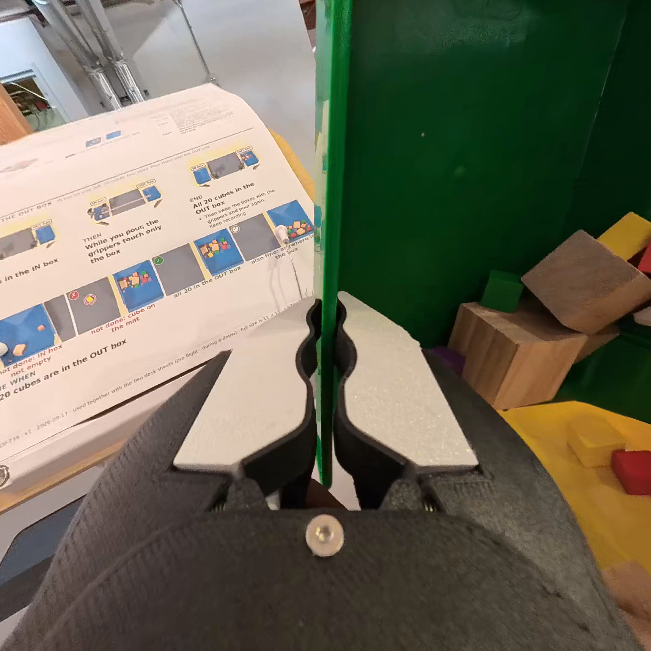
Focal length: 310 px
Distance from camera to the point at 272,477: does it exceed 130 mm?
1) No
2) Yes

1)

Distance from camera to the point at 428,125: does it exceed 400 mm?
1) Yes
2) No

2)

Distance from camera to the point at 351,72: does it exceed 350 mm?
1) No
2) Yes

1)

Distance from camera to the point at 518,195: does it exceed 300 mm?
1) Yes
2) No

2)

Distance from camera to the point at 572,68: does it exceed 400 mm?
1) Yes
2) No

2)

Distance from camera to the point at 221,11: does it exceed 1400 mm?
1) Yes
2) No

1)

